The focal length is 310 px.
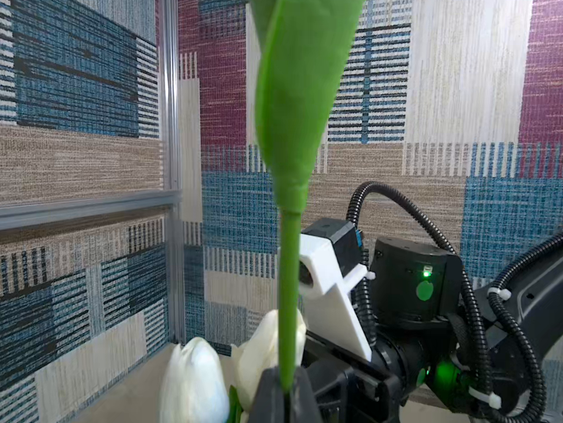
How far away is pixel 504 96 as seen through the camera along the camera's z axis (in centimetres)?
56.7

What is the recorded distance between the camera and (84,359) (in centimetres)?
63.6

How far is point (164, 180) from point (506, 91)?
0.777 metres

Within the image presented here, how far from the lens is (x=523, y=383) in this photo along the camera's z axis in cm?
25.1

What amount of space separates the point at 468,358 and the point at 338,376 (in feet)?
0.439

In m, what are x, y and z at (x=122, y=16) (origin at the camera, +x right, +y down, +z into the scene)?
(-0.338, -0.389, 0.653)

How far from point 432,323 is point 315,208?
0.479 m

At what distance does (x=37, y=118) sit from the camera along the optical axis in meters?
0.513

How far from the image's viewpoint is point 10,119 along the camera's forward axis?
47.6cm

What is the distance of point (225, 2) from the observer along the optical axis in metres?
0.721

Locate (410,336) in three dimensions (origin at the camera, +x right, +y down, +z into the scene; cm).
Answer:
(11.0, 10.0, 26.4)

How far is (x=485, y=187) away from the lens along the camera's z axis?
599 mm

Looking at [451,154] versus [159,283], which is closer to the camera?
[451,154]

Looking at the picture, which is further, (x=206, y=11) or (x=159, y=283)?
(x=159, y=283)

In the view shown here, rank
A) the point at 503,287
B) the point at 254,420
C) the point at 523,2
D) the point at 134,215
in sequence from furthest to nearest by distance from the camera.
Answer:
the point at 134,215, the point at 523,2, the point at 503,287, the point at 254,420

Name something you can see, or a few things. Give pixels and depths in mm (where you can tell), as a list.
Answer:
- green stem (289, 285): 78 mm
- broad leaf (303, 62)

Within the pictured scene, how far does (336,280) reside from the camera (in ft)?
0.621

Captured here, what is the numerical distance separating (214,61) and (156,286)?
0.560 meters
